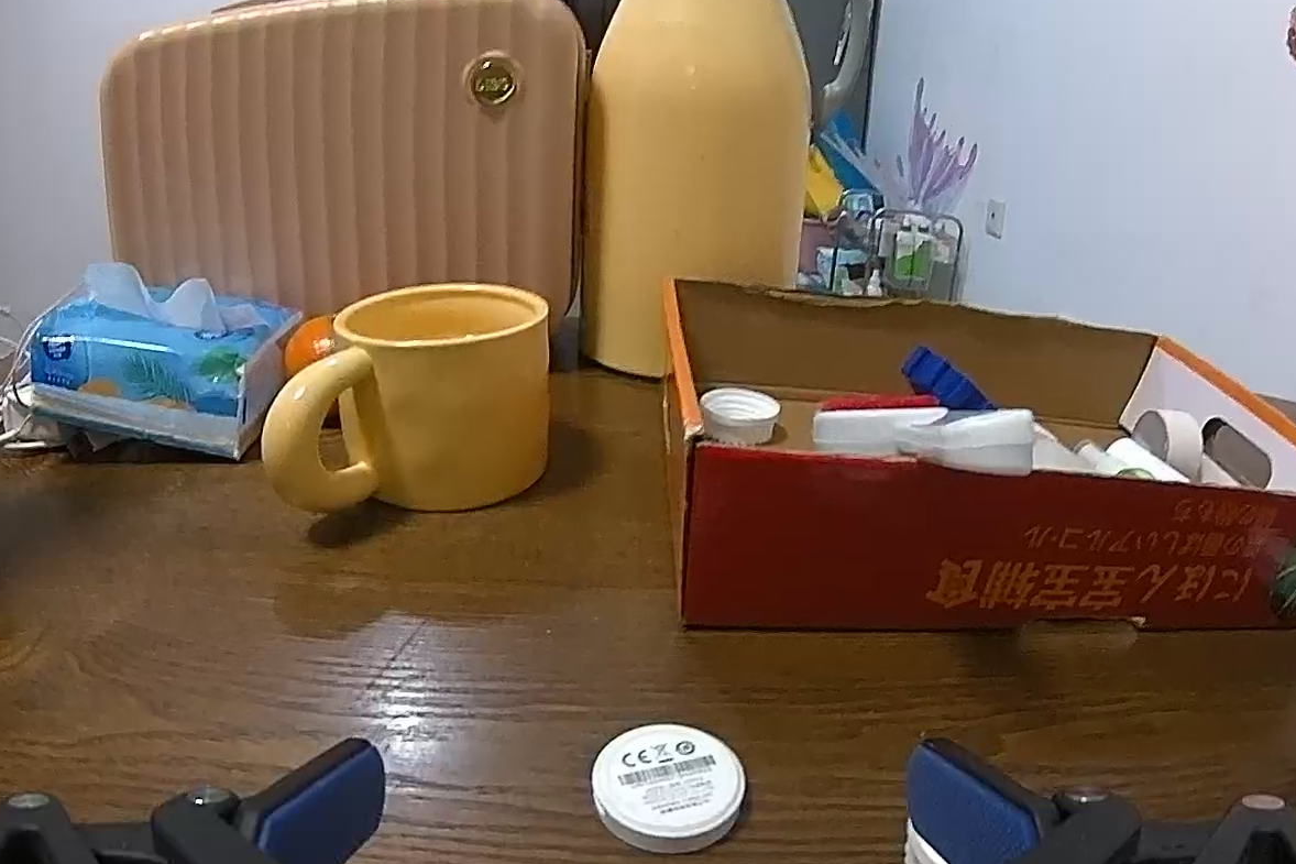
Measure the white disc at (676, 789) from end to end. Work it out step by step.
True span ≈ 4.1 cm
Opposite edges: (592, 789), (746, 789)
Apparent span = 746 - 592 = 154 px
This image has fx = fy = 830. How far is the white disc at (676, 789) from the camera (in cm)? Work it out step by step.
Distance = focal length × true span / apparent span = 830 × 4.1 / 154 = 22.1 cm
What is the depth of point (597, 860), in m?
0.201
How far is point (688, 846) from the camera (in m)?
0.202
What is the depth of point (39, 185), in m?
2.160
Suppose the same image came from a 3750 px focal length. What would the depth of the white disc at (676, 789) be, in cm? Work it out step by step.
Distance = focal length × true span / apparent span = 3750 × 4.1 / 154 = 99.8 cm
